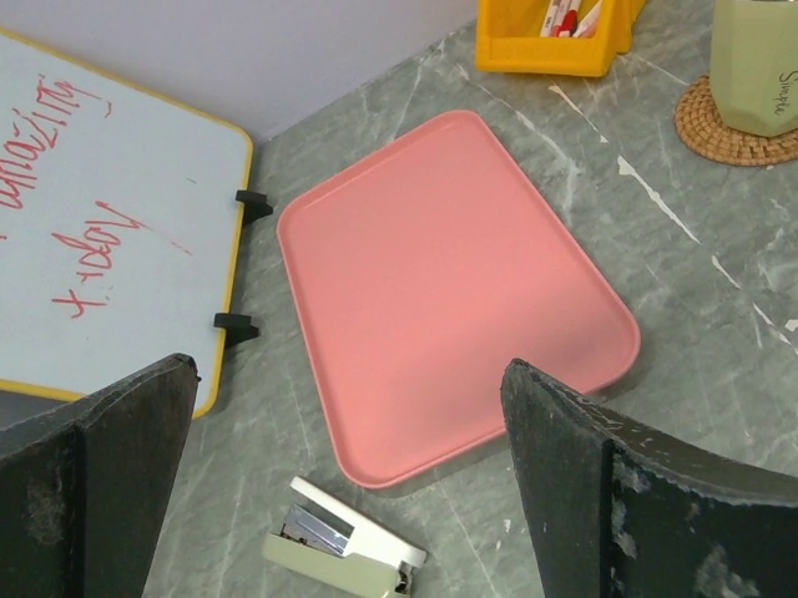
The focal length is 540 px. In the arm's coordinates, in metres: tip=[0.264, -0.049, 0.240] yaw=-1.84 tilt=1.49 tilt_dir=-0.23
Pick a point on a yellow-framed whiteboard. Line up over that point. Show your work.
Yellow-framed whiteboard: at (40, 211)
Going straight down, the gripper lands at: (510, 528)
Error right in the image ≈ -0.322 m
Error up in the image ≈ 0.240 m
Image right, in the arm's axes = (cos(yaw), sin(yaw)) = (cos(-1.84), sin(-1.84)) = (-0.266, -0.964)
Image up, in the arm's axes = (-sin(yaw), cos(yaw)) = (0.964, -0.266)
Move = error right · image right + error up · image up = -0.322 · (-0.266, -0.964) + 0.240 · (0.964, -0.266) = (0.317, 0.247) m
New position = tip + move = (0.264, -0.049) + (0.317, 0.247) = (0.581, 0.198) m
Length of the move = √(0.317² + 0.247²) = 0.402 m
Lined up before the move (within 0.02 m)? 0.402 ≥ 0.02, so no
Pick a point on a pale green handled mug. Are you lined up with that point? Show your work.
Pale green handled mug: at (786, 42)
Going straight down, the gripper lands at: (510, 528)
Error right in the image ≈ 0.206 m
Error up in the image ≈ 0.223 m
Image right, in the arm's axes = (cos(yaw), sin(yaw)) = (cos(-1.84), sin(-1.84)) = (-0.266, -0.964)
Image up, in the arm's axes = (-sin(yaw), cos(yaw)) = (0.964, -0.266)
Move = error right · image right + error up · image up = 0.206 · (-0.266, -0.964) + 0.223 · (0.964, -0.266) = (0.160, -0.258) m
New position = tip + move = (0.264, -0.049) + (0.160, -0.258) = (0.424, -0.307) m
Length of the move = √(0.160² + (-0.258)²) = 0.304 m
Lined up (within 0.02 m)? 0.304 ≥ 0.02, so no
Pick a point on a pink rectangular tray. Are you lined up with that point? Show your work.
Pink rectangular tray: at (448, 280)
Going straight down, the gripper lands at: (510, 528)
Error right in the image ≈ -0.023 m
Error up in the image ≈ 0.186 m
Image right, in the arm's axes = (cos(yaw), sin(yaw)) = (cos(-1.84), sin(-1.84)) = (-0.266, -0.964)
Image up, in the arm's axes = (-sin(yaw), cos(yaw)) = (0.964, -0.266)
Move = error right · image right + error up · image up = -0.023 · (-0.266, -0.964) + 0.186 · (0.964, -0.266) = (0.185, -0.027) m
New position = tip + move = (0.264, -0.049) + (0.185, -0.027) = (0.449, -0.076) m
Length of the move = √(0.185² + (-0.027)²) = 0.187 m
Lined up (within 0.02 m)? 0.187 ≥ 0.02, so no
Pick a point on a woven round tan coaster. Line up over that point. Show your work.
Woven round tan coaster: at (723, 143)
Going straight down, the gripper lands at: (510, 528)
Error right in the image ≈ 0.189 m
Error up in the image ≈ 0.243 m
Image right, in the arm's axes = (cos(yaw), sin(yaw)) = (cos(-1.84), sin(-1.84)) = (-0.266, -0.964)
Image up, in the arm's axes = (-sin(yaw), cos(yaw)) = (0.964, -0.266)
Move = error right · image right + error up · image up = 0.189 · (-0.266, -0.964) + 0.243 · (0.964, -0.266) = (0.184, -0.247) m
New position = tip + move = (0.264, -0.049) + (0.184, -0.247) = (0.448, -0.296) m
Length of the move = √(0.184² + (-0.247)²) = 0.308 m
Lined up before the move (within 0.02 m)? 0.308 ≥ 0.02, so no
